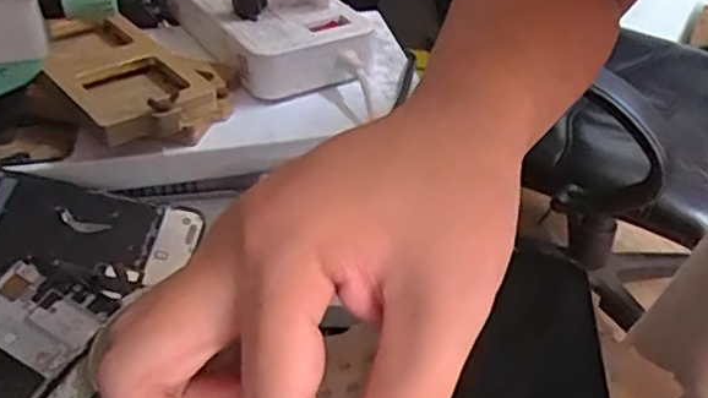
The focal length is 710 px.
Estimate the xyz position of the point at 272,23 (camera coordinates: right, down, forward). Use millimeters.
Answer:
(-60, -129, 530)

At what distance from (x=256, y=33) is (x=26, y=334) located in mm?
257

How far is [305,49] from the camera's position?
499mm

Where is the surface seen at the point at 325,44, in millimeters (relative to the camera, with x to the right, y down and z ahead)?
(-20, -110, 509)

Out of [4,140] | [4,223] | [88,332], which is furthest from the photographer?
[4,140]

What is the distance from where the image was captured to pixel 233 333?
0.692ft

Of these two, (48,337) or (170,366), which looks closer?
(170,366)

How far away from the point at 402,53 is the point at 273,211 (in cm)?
40.8

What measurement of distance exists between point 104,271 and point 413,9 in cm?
77.1

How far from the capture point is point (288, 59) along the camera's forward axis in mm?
493

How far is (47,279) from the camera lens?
38.9cm

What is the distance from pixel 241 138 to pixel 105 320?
0.539ft

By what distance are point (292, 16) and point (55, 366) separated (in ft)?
0.993

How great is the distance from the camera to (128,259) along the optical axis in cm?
42.7

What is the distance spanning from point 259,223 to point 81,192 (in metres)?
0.298

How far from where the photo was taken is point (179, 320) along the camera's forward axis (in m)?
0.205

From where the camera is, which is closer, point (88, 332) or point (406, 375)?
point (406, 375)

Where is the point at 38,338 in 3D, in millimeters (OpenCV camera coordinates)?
(-162, 72, 370)

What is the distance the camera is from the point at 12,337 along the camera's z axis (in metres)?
0.372

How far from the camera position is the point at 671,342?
57.9 cm

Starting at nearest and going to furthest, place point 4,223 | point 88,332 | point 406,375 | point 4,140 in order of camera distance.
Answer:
point 406,375 < point 88,332 < point 4,223 < point 4,140

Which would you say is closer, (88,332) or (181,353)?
(181,353)

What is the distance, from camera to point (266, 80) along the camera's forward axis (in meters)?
0.499
